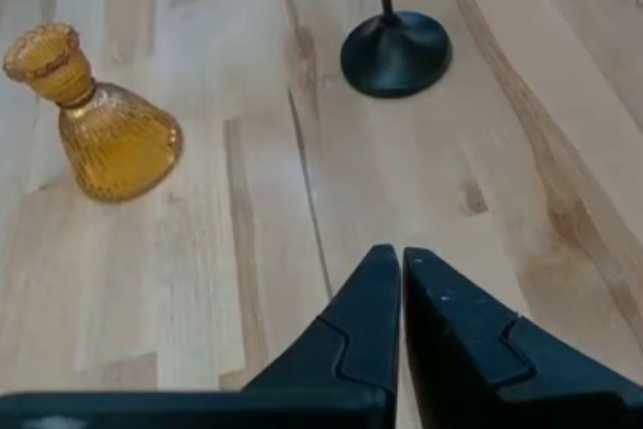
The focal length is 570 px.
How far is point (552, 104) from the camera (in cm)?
30.8
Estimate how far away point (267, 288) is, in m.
0.280
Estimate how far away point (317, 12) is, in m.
0.389
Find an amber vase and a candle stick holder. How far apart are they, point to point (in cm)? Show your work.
Amber vase: at (120, 134), depth ≈ 31.3 cm
Candle stick holder: at (396, 52), depth ≈ 33.0 cm
Gap in the image plane ≈ 16.2 cm
Depth gap = 33.0 − 31.3 = 1.7 cm
Straight-line distance = √(gap in the image plane² + depth gap²) = √(16.2² + 1.7²) = 16.3 cm
